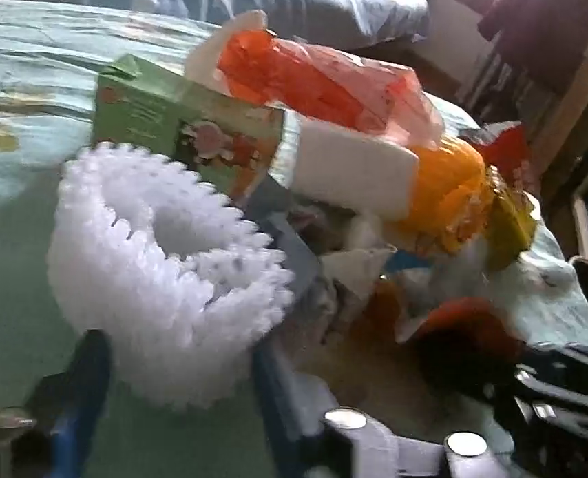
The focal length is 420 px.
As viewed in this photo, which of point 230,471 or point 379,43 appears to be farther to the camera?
point 379,43

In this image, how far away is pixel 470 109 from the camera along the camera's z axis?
2.360m

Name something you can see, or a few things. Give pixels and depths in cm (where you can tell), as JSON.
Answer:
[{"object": "white foam fruit net", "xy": [169, 275]}, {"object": "green carton", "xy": [175, 117], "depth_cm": 17.0}]

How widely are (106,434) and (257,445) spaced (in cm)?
4.8

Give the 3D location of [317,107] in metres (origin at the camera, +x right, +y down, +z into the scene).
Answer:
(0.013, -0.060, 0.191)

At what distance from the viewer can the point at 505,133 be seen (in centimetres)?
27.7

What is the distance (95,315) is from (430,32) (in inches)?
112.22

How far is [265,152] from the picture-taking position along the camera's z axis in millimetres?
176

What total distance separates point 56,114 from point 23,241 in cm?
9.5

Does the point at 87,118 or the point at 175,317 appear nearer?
the point at 175,317

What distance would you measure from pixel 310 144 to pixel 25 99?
0.547 ft

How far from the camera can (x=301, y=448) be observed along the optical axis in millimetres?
75

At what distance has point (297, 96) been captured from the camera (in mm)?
190

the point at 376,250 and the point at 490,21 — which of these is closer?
the point at 376,250

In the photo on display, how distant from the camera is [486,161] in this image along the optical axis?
0.285 m

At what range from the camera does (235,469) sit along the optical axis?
0.118 m

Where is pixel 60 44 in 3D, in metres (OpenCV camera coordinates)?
(-0.163, -0.147, 0.255)

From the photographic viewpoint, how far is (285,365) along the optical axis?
99 mm
